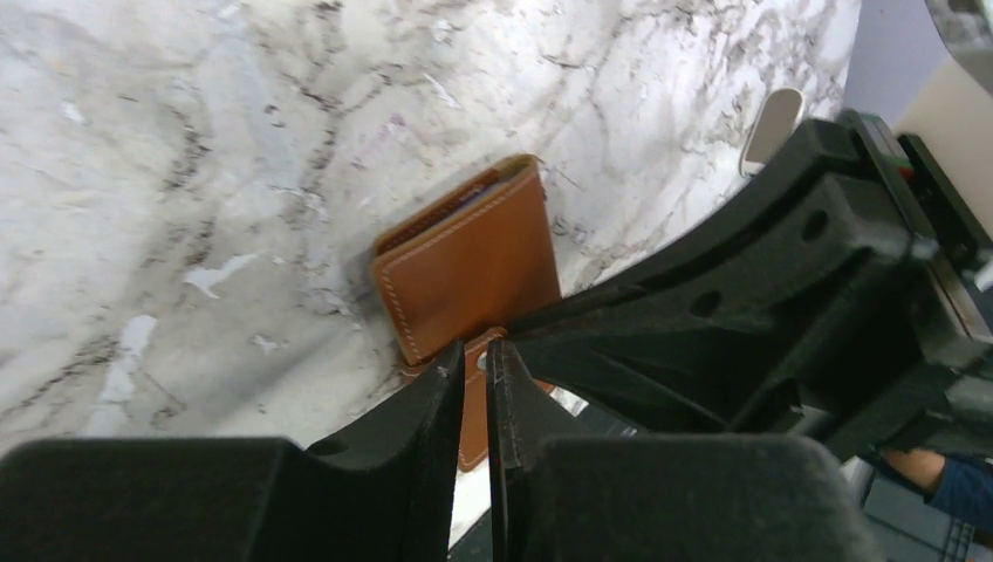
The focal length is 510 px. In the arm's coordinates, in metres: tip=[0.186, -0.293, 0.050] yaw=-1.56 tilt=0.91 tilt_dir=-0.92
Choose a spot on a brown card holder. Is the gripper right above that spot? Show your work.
Brown card holder: at (464, 262)
Going straight down, the gripper lands at: (422, 324)
Offset right in the image ≈ 0.017 m
Offset up in the image ≈ 0.018 m
Image right, in the arm's axes = (cos(yaw), sin(yaw)) = (cos(-1.56), sin(-1.56)) = (0.011, -1.000)
Image up, in the arm's axes = (-sin(yaw), cos(yaw)) = (1.000, 0.011)
Move = offset right × image right + offset up × image up = 0.017 × (0.011, -1.000) + 0.018 × (1.000, 0.011) = (0.018, -0.017) m
Target = tip + move = (0.186, -0.293) + (0.018, -0.017) = (0.204, -0.310) m
Distance to move = √(0.018² + (-0.017)²) = 0.025 m
Lined up (within 0.02 m)? 0.025 ≥ 0.02, so no
